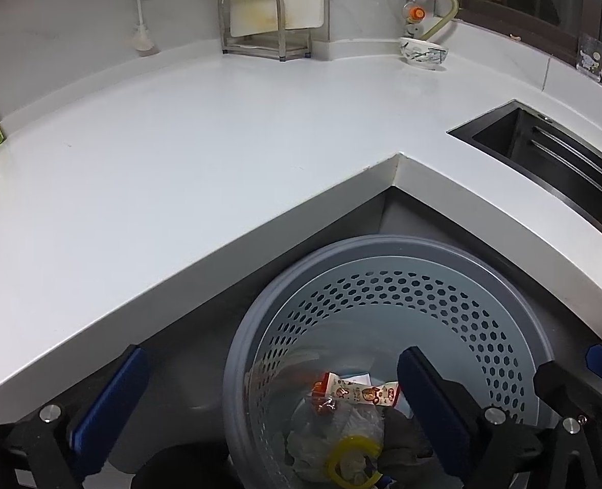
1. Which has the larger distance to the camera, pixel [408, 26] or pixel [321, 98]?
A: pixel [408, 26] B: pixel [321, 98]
A
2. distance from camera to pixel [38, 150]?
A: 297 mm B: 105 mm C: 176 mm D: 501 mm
A
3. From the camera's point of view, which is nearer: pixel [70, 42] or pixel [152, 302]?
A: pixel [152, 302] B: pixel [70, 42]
A
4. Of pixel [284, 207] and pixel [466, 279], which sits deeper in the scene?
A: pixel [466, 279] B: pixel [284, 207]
A
